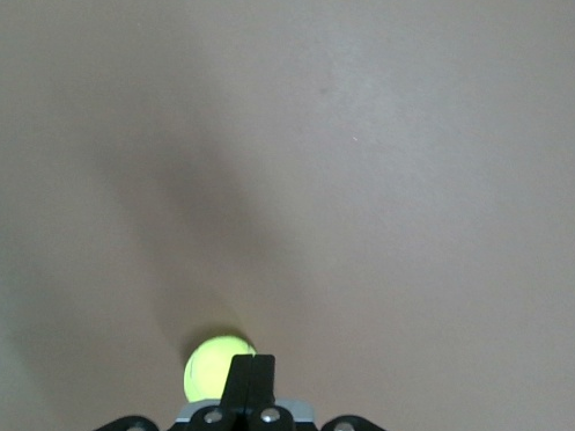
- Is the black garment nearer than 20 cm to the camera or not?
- Not in this picture.
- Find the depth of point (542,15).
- 34.0 cm.
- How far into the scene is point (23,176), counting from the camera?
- 37.4 cm.
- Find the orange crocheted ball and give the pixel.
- Can't see any orange crocheted ball.
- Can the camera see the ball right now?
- Yes.
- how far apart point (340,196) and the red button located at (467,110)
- Not in the image.
